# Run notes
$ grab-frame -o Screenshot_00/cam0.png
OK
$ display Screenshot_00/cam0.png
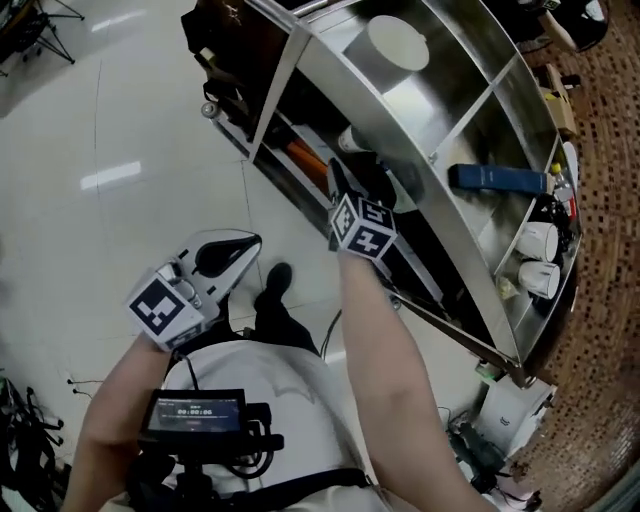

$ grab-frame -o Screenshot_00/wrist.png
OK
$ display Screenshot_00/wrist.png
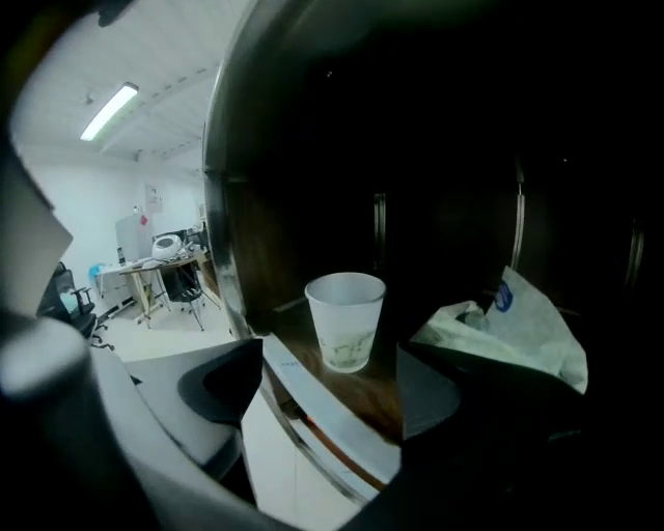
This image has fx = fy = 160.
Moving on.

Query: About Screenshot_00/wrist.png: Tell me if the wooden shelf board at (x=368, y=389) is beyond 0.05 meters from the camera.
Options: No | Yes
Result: Yes
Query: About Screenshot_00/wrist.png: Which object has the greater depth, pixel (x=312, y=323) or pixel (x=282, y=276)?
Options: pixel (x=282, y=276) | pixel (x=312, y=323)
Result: pixel (x=282, y=276)
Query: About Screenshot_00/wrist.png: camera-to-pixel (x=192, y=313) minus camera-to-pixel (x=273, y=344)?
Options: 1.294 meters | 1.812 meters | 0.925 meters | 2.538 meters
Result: 1.294 meters
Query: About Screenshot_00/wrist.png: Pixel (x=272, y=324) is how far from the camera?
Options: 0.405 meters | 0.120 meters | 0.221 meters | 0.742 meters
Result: 0.221 meters
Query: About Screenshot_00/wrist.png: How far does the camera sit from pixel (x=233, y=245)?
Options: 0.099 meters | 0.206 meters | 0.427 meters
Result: 0.206 meters
